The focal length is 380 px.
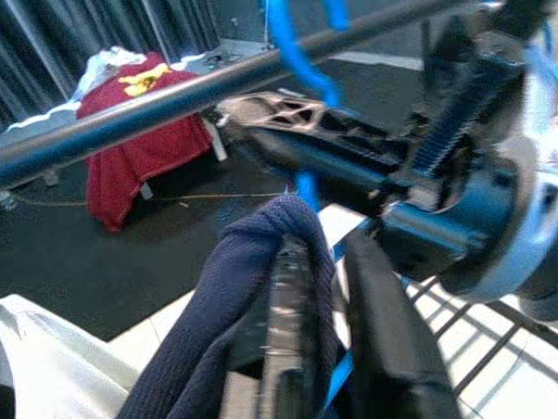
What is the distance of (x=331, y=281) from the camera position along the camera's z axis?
8.6 centimetres

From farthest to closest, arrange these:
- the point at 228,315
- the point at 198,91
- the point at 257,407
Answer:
the point at 198,91, the point at 228,315, the point at 257,407

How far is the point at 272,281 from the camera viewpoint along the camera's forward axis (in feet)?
0.255

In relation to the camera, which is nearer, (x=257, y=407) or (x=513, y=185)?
(x=257, y=407)

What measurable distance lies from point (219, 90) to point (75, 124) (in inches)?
3.51

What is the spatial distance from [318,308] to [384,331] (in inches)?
0.67

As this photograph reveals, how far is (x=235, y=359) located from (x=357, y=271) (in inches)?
1.14

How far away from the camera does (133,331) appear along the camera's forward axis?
3.571ft

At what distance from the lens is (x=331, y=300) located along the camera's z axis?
8.3 centimetres

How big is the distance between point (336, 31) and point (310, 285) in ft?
0.864

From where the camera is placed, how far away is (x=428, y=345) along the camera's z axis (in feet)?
0.205

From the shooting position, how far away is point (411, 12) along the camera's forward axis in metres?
0.323

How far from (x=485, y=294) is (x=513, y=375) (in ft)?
3.070

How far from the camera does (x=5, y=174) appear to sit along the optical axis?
20.6 centimetres

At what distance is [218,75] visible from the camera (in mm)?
250

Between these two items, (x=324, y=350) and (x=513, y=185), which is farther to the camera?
(x=513, y=185)

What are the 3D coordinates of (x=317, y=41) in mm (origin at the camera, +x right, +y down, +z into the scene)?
(29, -127, 283)

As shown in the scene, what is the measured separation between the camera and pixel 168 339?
10.1cm

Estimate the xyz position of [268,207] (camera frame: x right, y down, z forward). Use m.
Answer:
(-0.003, -0.001, 0.114)

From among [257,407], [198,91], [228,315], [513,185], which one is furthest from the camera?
[198,91]

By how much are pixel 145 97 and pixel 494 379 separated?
3.175 feet

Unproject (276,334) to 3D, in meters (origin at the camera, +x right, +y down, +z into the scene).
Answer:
(0.000, 0.021, 0.063)
